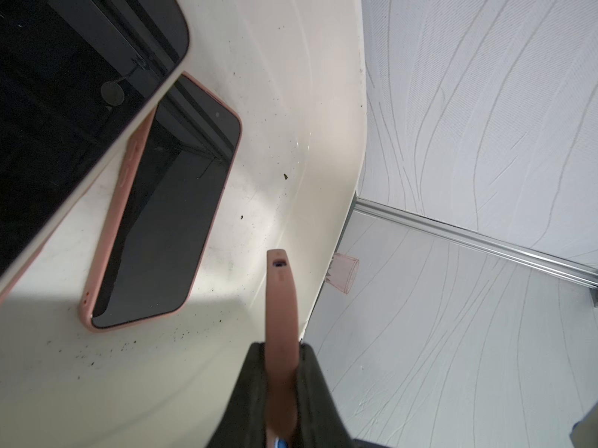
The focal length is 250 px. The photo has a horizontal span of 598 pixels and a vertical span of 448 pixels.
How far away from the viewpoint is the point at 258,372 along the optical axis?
7.7 cm

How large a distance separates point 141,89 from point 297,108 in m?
0.17

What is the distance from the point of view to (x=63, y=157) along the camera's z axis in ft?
0.26

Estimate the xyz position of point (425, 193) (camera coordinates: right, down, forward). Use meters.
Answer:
(0.295, -0.068, 0.610)

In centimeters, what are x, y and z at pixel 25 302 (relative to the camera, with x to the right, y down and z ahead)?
(-12.8, 3.5, 10.9)

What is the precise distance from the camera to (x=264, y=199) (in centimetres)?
27.0

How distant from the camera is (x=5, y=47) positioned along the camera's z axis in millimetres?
61

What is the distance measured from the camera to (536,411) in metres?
0.55

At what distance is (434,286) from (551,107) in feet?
1.45

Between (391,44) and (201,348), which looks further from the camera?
(391,44)

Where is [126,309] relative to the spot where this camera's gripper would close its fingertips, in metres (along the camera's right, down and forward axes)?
(-0.103, 0.003, 0.057)

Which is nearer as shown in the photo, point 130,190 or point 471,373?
point 130,190

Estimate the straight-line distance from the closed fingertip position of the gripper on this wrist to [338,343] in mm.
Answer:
634

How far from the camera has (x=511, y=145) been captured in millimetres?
404

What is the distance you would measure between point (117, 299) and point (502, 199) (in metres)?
0.63

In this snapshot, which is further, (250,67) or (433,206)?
(433,206)

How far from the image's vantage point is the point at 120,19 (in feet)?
0.27

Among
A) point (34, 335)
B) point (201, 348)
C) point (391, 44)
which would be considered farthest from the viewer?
point (391, 44)

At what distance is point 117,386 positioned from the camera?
160 mm

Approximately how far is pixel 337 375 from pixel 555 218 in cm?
54.7

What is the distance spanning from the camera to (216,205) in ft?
0.64

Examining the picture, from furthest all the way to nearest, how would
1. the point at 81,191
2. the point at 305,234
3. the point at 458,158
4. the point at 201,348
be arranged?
the point at 458,158 → the point at 305,234 → the point at 201,348 → the point at 81,191

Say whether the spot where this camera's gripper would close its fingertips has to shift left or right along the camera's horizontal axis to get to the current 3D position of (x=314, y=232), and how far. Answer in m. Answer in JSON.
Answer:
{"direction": "right", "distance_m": 0.024}

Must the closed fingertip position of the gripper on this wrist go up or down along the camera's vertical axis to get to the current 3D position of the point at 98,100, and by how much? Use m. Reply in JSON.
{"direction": "up", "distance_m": 0.089}

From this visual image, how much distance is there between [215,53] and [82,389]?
214mm

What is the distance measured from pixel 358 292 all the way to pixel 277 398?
0.66 m

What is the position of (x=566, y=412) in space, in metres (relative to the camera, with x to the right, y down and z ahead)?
(0.523, 0.347, 0.544)
